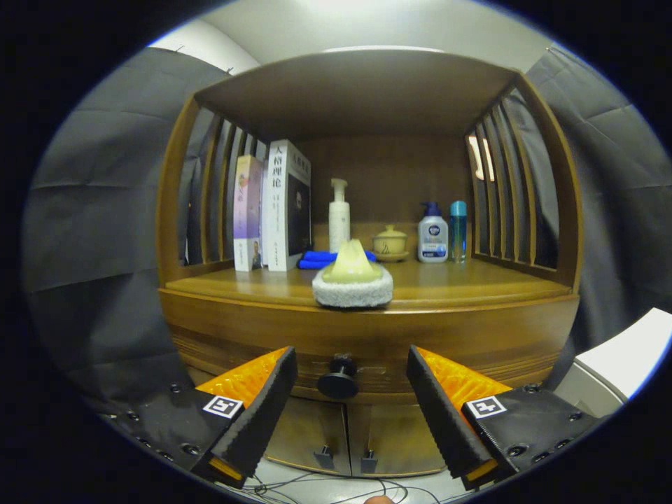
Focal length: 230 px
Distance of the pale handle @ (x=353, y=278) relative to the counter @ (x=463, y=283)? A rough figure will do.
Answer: 0.15 m
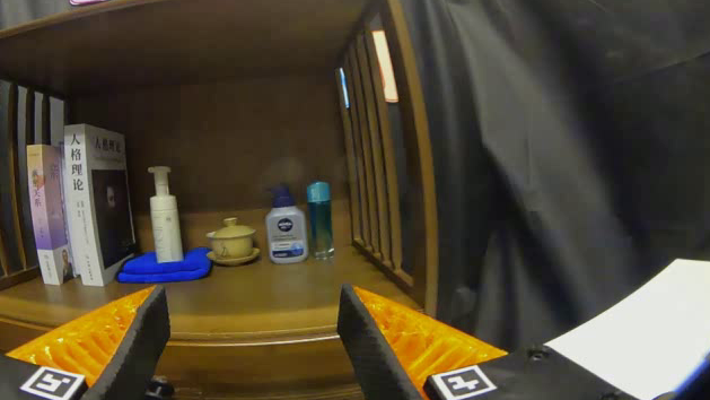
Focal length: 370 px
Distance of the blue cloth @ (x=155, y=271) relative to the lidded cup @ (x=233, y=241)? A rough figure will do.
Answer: 0.13 m
